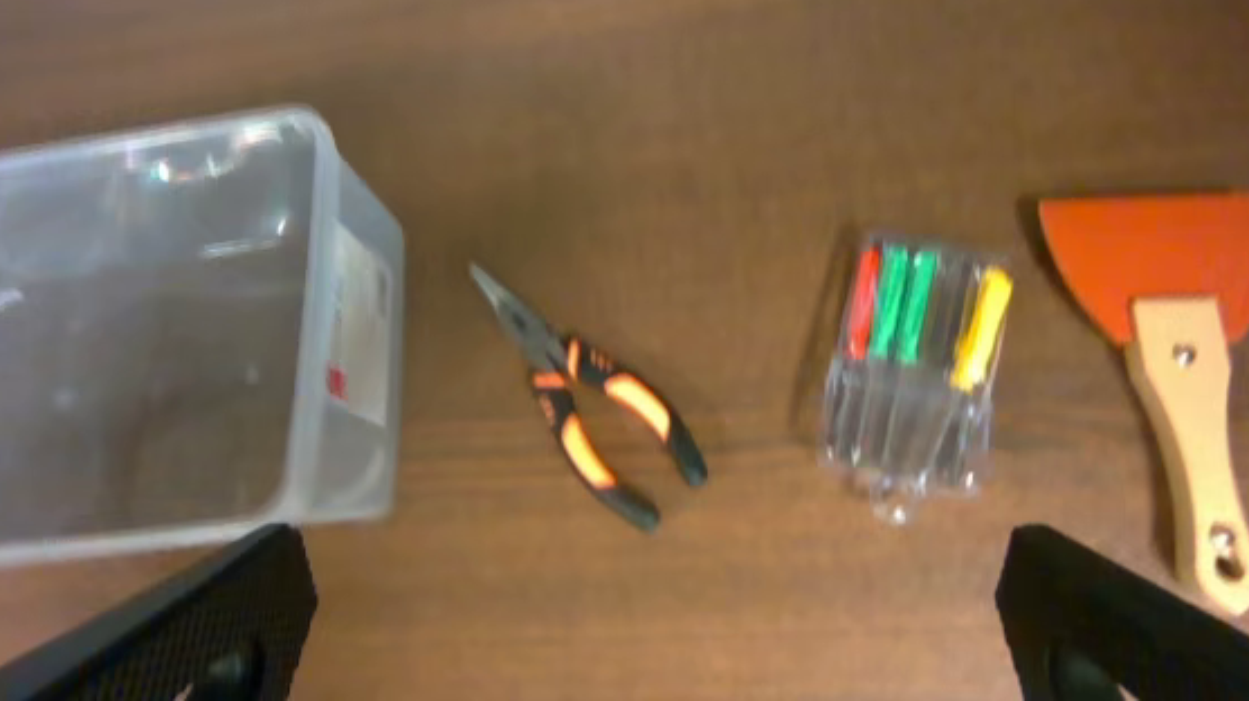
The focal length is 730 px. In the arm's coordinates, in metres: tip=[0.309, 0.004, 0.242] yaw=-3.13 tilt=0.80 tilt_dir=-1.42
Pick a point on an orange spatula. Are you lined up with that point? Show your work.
Orange spatula: pixel (1160, 255)
Where the gripper would land if it went straight down: (728, 567)
Gap right in the picture ≈ 0.203 m
Gap up in the picture ≈ 0.135 m
Picture right, in the arm's axes = (cos(yaw), sin(yaw)) = (cos(-3.13), sin(-3.13)) = (-1.000, -0.012)
Picture up, in the arm's axes = (-sin(yaw), cos(yaw)) = (0.012, -1.000)
Move = gap right · picture right + gap up · picture up = 0.203 · (-1.000, -0.012) + 0.135 · (0.012, -1.000) = (-0.201, -0.137) m
New position = tip + move = (0.309, 0.004) + (-0.201, -0.137) = (0.108, -0.133) m
Distance to move = √((-0.201)² + (-0.137)²) = 0.243 m
Lined up (within 0.02 m)? 0.243 ≥ 0.02, so no
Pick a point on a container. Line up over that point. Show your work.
Container: pixel (171, 255)
Where the gripper would land if it went straight down: (728, 567)
Gap right in the picture ≈ -0.327 m
Gap up in the picture ≈ 0.173 m
Picture right, in the arm's axes = (cos(yaw), sin(yaw)) = (cos(-3.13), sin(-3.13)) = (-1.000, -0.012)
Picture up, in the arm's axes = (-sin(yaw), cos(yaw)) = (0.012, -1.000)
Move = gap right · picture right + gap up · picture up = -0.327 · (-1.000, -0.012) + 0.173 · (0.012, -1.000) = (0.329, -0.169) m
New position = tip + move = (0.309, 0.004) + (0.329, -0.169) = (0.638, -0.165) m
Distance to move = √(0.329² + (-0.169)²) = 0.370 m
Lined up already (within 0.02 m)? 0.370 ≥ 0.02, so no
